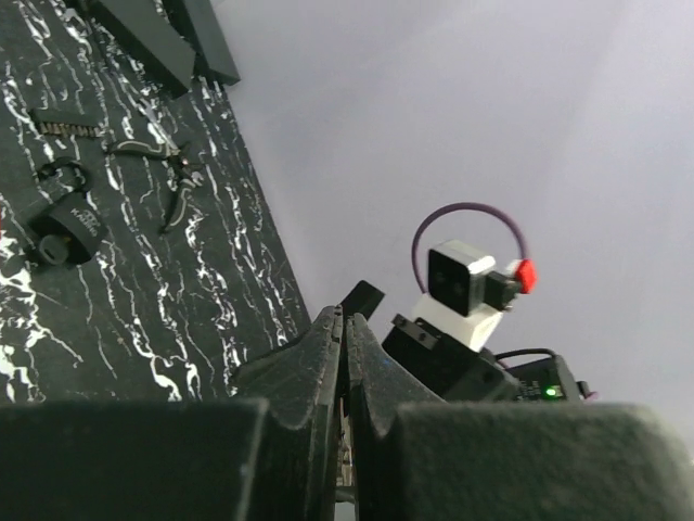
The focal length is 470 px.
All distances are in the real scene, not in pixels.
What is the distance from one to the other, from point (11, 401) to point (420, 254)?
60.7 cm

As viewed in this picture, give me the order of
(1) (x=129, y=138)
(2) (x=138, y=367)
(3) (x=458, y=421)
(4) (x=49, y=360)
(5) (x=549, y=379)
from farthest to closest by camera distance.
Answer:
(1) (x=129, y=138) > (2) (x=138, y=367) > (4) (x=49, y=360) > (5) (x=549, y=379) > (3) (x=458, y=421)

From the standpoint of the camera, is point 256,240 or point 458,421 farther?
point 256,240

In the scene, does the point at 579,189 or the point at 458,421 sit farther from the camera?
the point at 579,189

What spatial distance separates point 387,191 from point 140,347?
19.07 inches

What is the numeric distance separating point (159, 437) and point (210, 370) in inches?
22.85

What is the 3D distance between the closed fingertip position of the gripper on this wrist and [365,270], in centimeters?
70.0

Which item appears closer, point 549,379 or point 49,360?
point 549,379

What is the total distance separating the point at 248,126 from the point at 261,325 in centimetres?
39.4

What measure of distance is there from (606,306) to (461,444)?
0.80 metres

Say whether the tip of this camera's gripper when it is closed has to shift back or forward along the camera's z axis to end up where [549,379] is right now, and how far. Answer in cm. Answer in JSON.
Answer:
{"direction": "forward", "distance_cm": 17.5}

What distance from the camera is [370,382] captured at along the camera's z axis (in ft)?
0.29

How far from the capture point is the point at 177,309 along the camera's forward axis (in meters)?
0.56

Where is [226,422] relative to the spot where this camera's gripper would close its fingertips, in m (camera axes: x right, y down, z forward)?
(-0.007, -0.008, -0.116)

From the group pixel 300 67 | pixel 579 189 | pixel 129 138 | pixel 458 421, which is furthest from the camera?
pixel 300 67

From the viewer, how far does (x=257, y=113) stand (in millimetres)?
884

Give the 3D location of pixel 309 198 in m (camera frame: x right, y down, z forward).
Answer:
(-0.069, -0.115, 0.869)

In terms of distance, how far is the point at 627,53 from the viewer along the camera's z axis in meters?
0.66

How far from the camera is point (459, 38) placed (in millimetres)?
754

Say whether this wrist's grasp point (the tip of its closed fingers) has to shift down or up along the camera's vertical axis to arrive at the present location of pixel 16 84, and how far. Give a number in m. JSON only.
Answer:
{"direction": "up", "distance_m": 0.194}

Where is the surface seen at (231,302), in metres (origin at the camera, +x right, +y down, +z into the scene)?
(-0.163, 0.059, 0.663)

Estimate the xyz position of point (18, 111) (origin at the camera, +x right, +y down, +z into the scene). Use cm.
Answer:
(-31.9, -14.5, 45.5)

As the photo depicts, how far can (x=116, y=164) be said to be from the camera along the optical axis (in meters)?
0.55

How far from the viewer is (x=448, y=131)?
30.50 inches

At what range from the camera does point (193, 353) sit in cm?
56.2

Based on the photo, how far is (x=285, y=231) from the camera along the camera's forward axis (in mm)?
878

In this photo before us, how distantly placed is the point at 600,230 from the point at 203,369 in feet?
1.99
